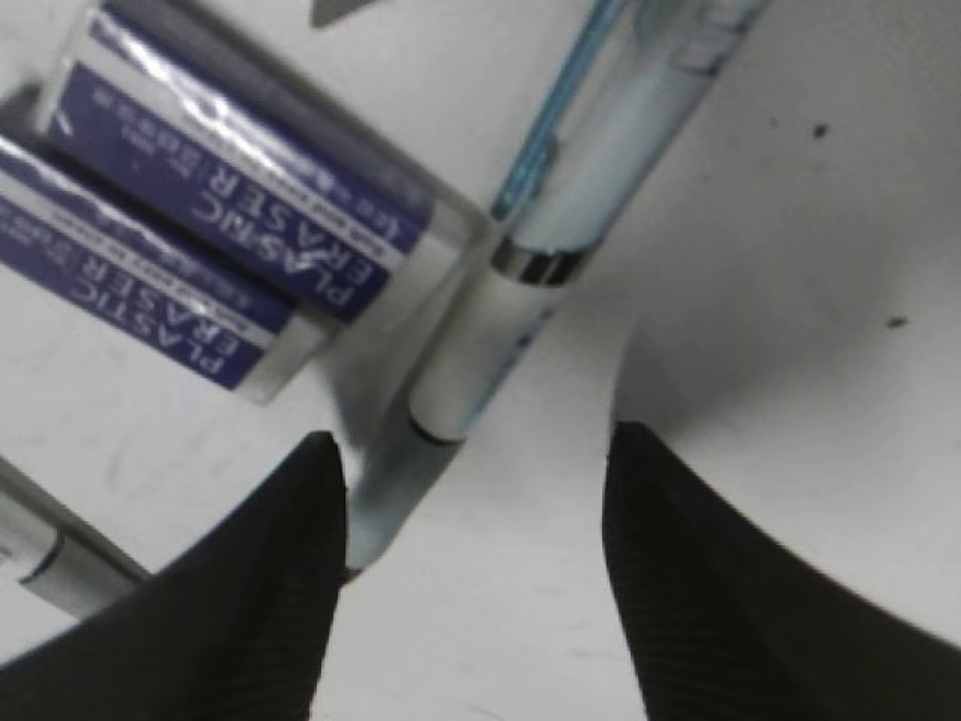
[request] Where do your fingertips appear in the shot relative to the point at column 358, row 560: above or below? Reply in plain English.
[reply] The fingertips appear above the point at column 358, row 560 in the shot.
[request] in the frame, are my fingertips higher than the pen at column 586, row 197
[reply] No.
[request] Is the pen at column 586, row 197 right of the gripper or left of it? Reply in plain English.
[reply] For alignment with the pen at column 586, row 197, the direction of travel is right.
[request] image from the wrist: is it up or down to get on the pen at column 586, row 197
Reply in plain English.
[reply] For the fingers to point right at the pen at column 586, row 197, the wrist-cam view says move up.
